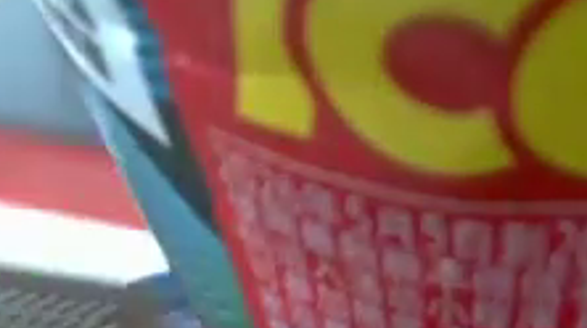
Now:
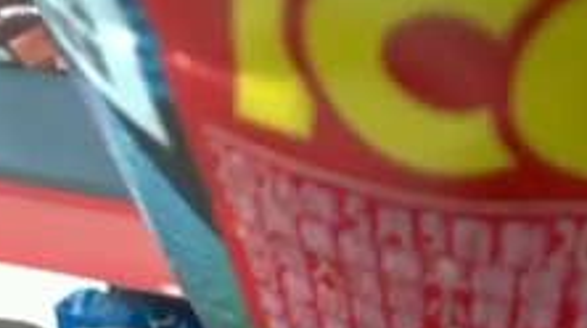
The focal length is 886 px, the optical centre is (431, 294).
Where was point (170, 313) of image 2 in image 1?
hidden
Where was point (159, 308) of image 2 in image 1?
hidden
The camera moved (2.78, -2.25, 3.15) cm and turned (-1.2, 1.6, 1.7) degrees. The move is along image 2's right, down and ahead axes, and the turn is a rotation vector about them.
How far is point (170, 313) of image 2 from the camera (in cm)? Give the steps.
In image 1: hidden, so can't triangulate
Depth ≈ 71.5 cm
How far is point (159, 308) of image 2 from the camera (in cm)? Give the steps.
In image 1: hidden, so can't triangulate
Depth ≈ 72.3 cm
